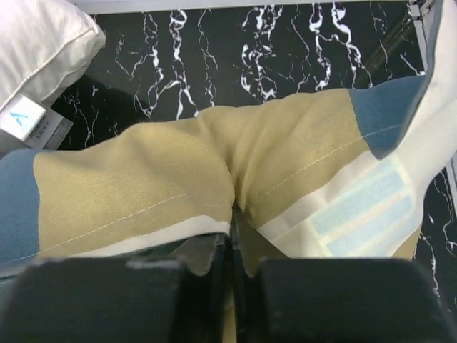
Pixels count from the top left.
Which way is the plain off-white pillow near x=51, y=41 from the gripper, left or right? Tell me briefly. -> Going by the photo, left.
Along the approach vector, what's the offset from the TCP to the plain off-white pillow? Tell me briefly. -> 21.0 cm.
